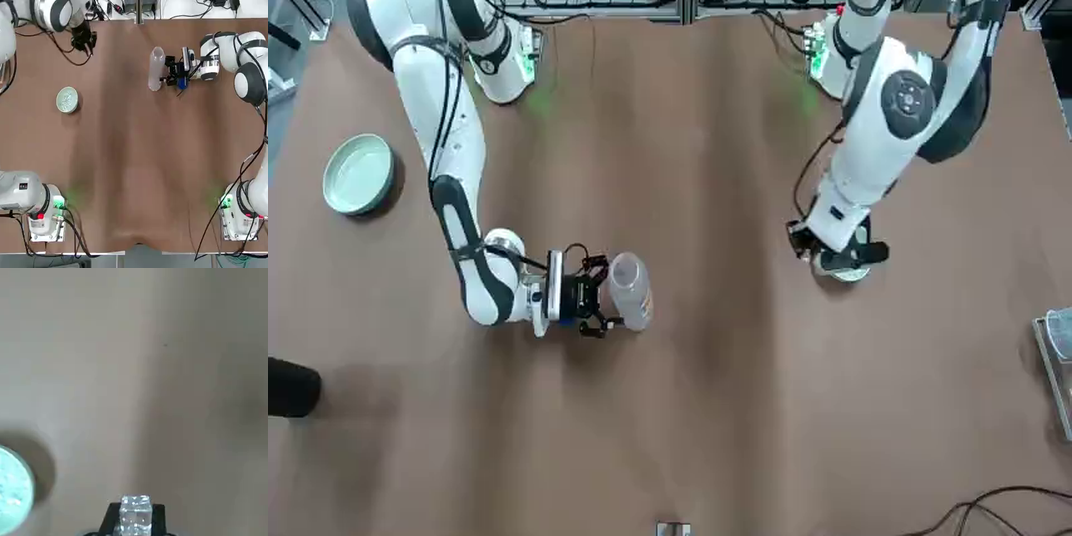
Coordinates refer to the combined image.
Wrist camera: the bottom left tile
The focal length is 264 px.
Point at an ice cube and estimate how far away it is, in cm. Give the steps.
Location: (135, 514)
Opposite edges: (119, 516), (150, 516)
Size in the image = 150 - 119 = 31 px
True size ~ 1.6 cm
Distance from the camera = focal length * true size / size in the image = 264 * 1.6 / 31 = 13.6 cm
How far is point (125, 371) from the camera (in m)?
0.41
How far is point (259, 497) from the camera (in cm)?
45.2
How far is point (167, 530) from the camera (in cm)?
44.6
